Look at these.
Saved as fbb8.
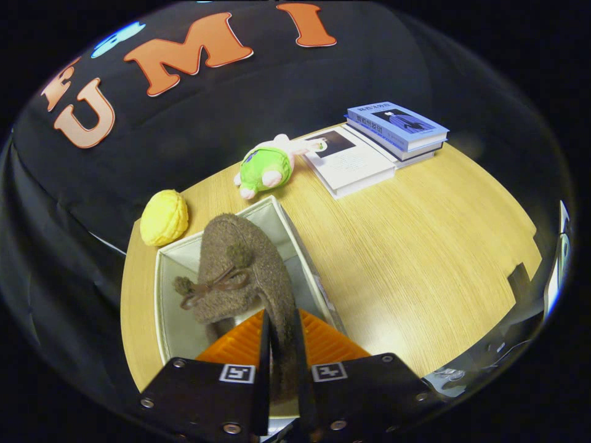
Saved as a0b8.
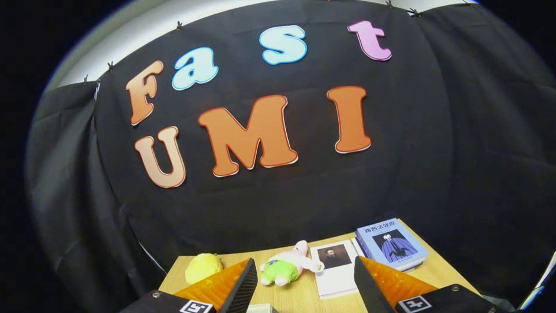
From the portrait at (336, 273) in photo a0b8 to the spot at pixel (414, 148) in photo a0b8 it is 679mm.
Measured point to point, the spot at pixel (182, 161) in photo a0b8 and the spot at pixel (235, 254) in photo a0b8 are 523mm apart.
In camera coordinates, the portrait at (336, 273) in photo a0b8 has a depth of 473mm.
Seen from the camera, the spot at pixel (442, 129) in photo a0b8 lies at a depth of 680mm.
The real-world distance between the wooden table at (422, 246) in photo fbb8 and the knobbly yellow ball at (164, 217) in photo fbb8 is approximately 577mm.
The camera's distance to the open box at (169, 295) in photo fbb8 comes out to 204mm.
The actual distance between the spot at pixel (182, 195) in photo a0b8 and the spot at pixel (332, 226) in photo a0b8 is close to 721mm.
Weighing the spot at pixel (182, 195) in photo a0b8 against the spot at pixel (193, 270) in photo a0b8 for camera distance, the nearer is the spot at pixel (193, 270) in photo a0b8.
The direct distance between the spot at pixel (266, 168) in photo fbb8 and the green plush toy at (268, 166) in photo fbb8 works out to 7mm.
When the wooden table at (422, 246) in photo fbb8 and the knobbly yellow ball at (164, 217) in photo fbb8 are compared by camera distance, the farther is the knobbly yellow ball.
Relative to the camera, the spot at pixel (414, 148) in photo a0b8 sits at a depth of 709mm.
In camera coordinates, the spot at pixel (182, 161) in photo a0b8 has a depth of 781mm.
